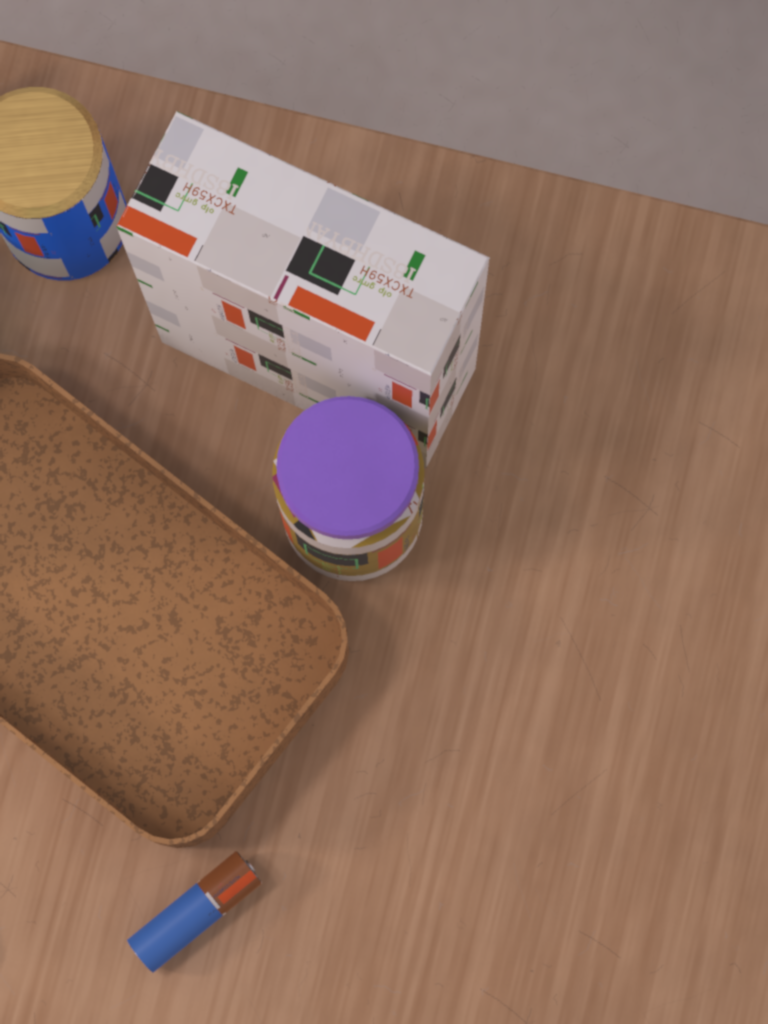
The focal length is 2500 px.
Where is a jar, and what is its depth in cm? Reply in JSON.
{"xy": [350, 487], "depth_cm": 115.9}
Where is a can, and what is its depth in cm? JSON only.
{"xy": [56, 186], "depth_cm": 119.6}
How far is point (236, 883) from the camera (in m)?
1.239
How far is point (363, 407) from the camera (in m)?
1.165
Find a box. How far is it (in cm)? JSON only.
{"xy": [302, 281], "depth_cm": 109.2}
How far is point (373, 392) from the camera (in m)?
1.176
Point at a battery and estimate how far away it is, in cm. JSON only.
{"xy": [194, 911], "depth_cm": 123.6}
